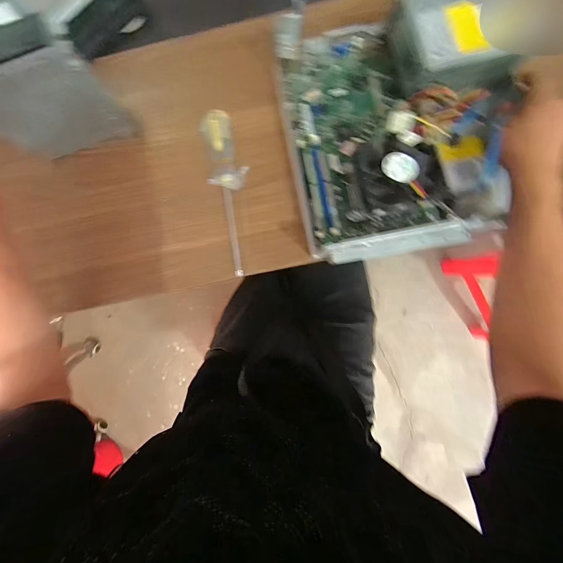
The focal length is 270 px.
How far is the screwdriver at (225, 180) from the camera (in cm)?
41.0
